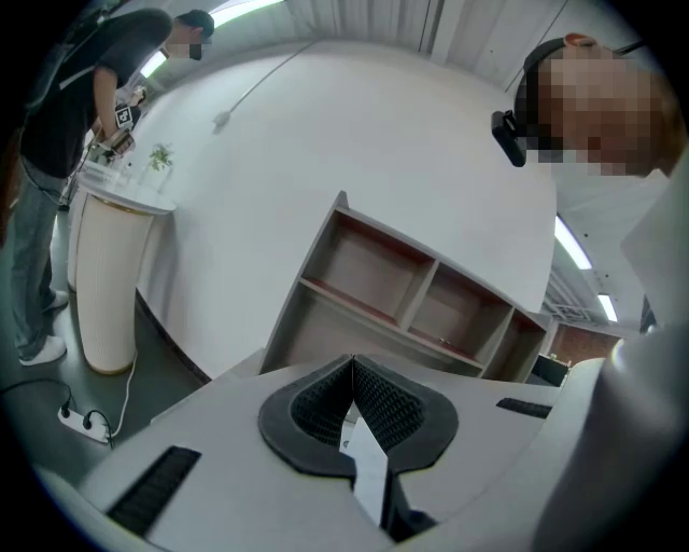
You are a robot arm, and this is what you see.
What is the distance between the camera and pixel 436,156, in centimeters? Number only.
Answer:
53.1
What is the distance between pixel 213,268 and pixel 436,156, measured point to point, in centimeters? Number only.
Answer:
104.9
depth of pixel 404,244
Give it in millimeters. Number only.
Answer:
420
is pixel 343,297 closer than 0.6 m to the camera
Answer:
yes
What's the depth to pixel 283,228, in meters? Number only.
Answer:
0.565
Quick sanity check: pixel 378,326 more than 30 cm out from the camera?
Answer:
yes
